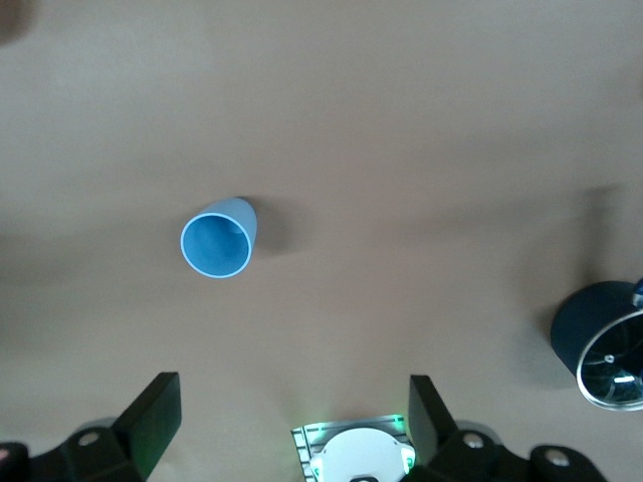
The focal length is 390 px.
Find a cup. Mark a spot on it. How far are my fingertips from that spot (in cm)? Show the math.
Where the fingertips would meet: pixel (298, 384), depth ≈ 16.4 cm
Cup: pixel (217, 238), depth ≈ 49.6 cm
Ahead = object depth - fingertip depth = 49.6 - 16.4 = 33.2 cm
Right of the fingertips ≈ -12.5 cm
Down from the fingertips ≈ -6.5 cm
Distance = √(ahead² + right² + down²) = √(33.2² + (-12.5)² + (-6.5)²) = 36.1 cm
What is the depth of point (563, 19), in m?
0.43
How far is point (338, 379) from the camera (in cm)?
63.2
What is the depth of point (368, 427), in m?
0.67
